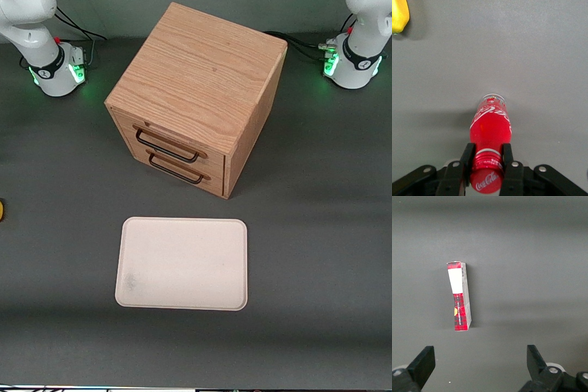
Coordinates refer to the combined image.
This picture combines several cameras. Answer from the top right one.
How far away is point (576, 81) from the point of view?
11.14 inches

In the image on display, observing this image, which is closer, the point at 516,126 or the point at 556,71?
the point at 556,71

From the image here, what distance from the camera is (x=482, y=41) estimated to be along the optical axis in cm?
26.6

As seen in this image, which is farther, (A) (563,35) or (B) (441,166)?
(B) (441,166)

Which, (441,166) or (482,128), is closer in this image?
(482,128)

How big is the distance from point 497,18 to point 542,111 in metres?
0.183

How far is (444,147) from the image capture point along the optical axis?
31.2cm

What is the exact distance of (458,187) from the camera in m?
0.087

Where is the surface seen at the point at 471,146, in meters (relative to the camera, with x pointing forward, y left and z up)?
(0.142, 0.017, -0.043)

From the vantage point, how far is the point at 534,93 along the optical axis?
28.8 cm

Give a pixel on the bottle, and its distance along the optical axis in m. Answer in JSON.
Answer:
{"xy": [490, 125], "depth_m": 0.157}

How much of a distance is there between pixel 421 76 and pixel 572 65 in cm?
26.9

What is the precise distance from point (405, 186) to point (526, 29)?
263 millimetres

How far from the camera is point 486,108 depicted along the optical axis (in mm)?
191

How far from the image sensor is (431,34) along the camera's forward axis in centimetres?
26.3

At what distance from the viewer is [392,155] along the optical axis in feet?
1.035

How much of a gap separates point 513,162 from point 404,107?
0.253 m

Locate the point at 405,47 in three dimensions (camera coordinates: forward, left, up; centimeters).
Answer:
(26.8, 14.1, 8.5)
